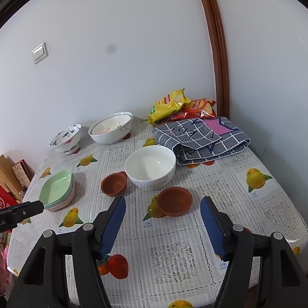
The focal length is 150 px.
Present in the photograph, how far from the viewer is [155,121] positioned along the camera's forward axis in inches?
22.81

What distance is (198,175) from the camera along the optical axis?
1.151ft

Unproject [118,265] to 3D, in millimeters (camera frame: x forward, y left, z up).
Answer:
(212, 71, -211)

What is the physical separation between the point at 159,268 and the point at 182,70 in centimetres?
71.0

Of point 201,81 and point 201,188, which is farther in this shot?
point 201,81

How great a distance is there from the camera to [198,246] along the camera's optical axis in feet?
0.710

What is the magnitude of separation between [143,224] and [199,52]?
0.703 meters

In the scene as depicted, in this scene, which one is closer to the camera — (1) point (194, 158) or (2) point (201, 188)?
(2) point (201, 188)

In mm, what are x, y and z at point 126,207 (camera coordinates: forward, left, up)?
(322, 65, -124)

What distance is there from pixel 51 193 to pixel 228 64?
2.856 ft

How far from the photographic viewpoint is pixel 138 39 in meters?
0.484

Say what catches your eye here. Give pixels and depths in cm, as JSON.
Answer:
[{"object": "small brown clay bowl", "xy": [174, 200], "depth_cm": 28.8}, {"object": "tabletop", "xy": [243, 208], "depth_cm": 24.7}]

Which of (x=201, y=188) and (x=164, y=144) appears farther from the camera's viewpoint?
(x=164, y=144)

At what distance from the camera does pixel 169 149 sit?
0.360 metres

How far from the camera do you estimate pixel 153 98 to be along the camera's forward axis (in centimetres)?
64.8

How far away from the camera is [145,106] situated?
66.7 centimetres

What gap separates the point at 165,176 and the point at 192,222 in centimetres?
10.9

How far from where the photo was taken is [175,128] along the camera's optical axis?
47.1 cm
